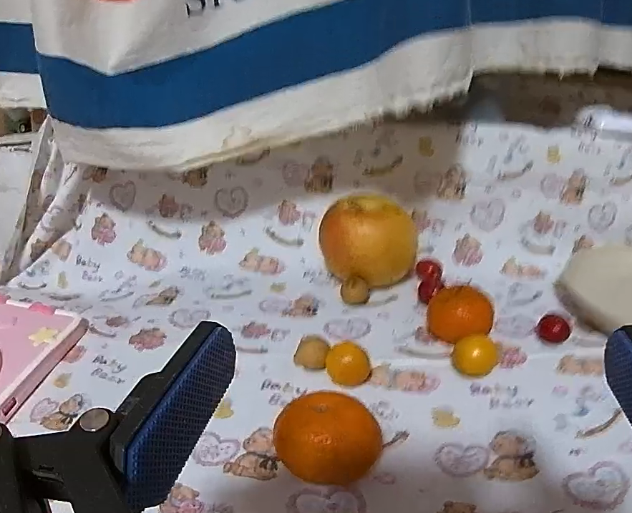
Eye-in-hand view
**Question:** Checking: how far is the surface at [263, 287] from my camera right now?
**Answer:** 410 millimetres

**Question:** Checking: how far is the surface at [283, 452] from my camera right now?
**Answer:** 191 millimetres

**Question:** Checking: how far is the big yellow apple at [368, 240] from my camera right now?
**Answer:** 361 millimetres

